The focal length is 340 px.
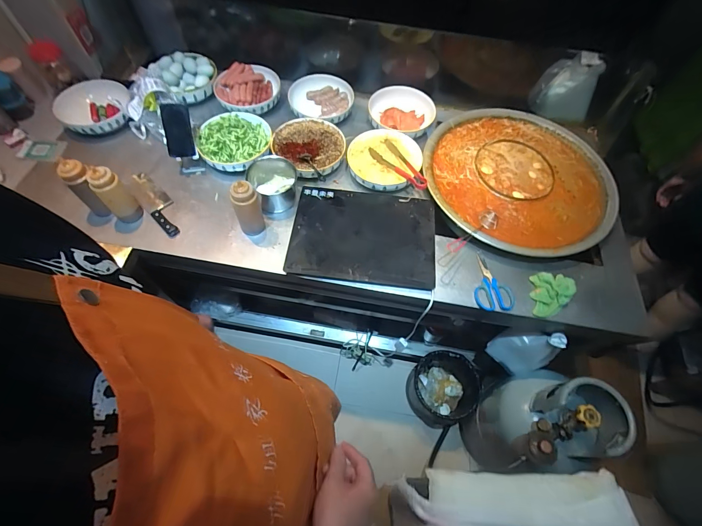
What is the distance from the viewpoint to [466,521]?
22.22 inches

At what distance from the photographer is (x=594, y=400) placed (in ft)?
3.178

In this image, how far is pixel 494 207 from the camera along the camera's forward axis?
1003 mm

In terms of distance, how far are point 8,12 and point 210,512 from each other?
1526 mm

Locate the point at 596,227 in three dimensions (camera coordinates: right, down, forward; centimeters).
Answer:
(68.7, -9.9, 95.0)

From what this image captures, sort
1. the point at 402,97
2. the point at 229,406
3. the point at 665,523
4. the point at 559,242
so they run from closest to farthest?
the point at 229,406, the point at 559,242, the point at 402,97, the point at 665,523

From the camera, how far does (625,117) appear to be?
3.767ft

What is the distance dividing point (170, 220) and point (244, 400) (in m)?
0.801

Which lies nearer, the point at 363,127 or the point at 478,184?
the point at 478,184

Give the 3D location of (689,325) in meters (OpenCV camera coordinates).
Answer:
(1.422, 0.263, 1.428)

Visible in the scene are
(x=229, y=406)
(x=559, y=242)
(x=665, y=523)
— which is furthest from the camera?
(x=665, y=523)

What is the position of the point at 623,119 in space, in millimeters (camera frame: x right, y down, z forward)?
(927, -490, 1155)

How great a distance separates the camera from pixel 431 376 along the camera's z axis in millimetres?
1441

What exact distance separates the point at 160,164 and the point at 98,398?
1.037 m

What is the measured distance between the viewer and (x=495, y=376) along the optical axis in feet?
4.736

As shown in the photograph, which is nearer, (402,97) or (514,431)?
(514,431)

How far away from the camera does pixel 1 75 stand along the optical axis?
103.4 centimetres

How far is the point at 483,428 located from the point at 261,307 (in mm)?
970

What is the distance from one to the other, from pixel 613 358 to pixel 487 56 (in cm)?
154.2

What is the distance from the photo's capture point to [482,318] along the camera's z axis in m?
0.937

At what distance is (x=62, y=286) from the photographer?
0.238 metres

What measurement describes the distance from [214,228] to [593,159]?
1199mm

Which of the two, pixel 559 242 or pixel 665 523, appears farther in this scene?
pixel 665 523
